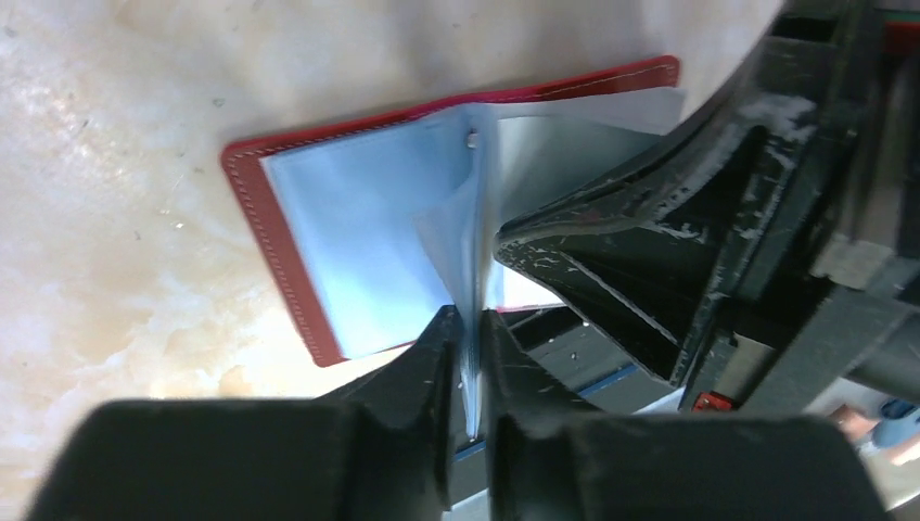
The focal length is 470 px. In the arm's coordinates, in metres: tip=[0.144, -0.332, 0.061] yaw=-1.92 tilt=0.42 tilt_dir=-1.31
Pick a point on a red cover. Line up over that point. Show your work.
Red cover: pixel (653, 73)
Going straight down, the gripper lands at: (433, 255)
Error right in the image ≈ 0.088 m
Error up in the image ≈ 0.059 m
Image right, in the arm's axes = (cos(yaw), sin(yaw)) = (cos(-1.92), sin(-1.92)) = (-0.342, -0.940)
Image up, in the arm's axes = (-sin(yaw), cos(yaw)) = (0.940, -0.342)
Move = error right × image right + error up × image up = 0.088 × (-0.342, -0.940) + 0.059 × (0.940, -0.342) = (0.025, -0.103) m
New position = tip + move = (0.144, -0.332) + (0.025, -0.103) = (0.169, -0.435) m
Length of the move = √(0.025² + (-0.103)²) = 0.106 m
Lined up before the move (within 0.02 m)? 0.106 ≥ 0.02, so no
